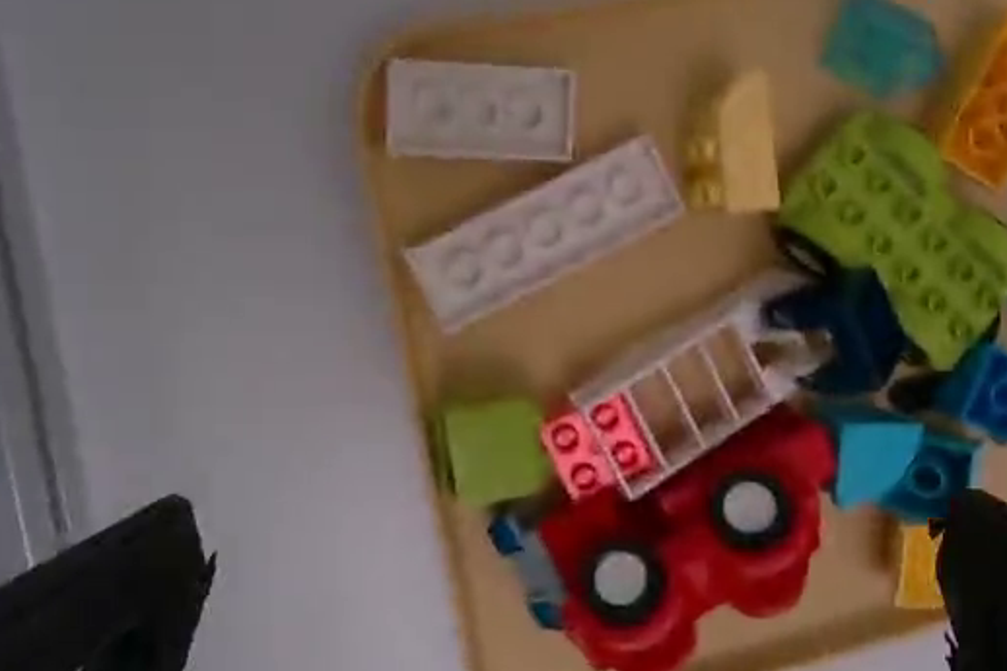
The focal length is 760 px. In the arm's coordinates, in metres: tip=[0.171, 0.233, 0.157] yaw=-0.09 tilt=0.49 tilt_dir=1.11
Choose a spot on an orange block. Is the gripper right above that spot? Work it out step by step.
Orange block: pixel (1004, 96)
Going straight down, the gripper lands at: (477, 357)
Error right in the image ≈ 0.205 m
Error up in the image ≈ 0.098 m
Image right, in the arm's axes = (cos(yaw), sin(yaw)) = (cos(-0.09), sin(-0.09)) = (0.996, -0.090)
Image up, in the arm's axes = (-sin(yaw), cos(yaw)) = (0.090, 0.996)
Move = error right × image right + error up × image up = 0.205 × (0.996, -0.090) + 0.098 × (0.090, 0.996) = (0.213, 0.079) m
Target = tip + move = (0.171, 0.233) + (0.213, 0.079) = (0.384, 0.312) m
Distance to move = √(0.213² + 0.079²) = 0.227 m
Lined up (within 0.02 m)? 0.227 ≥ 0.02, so no
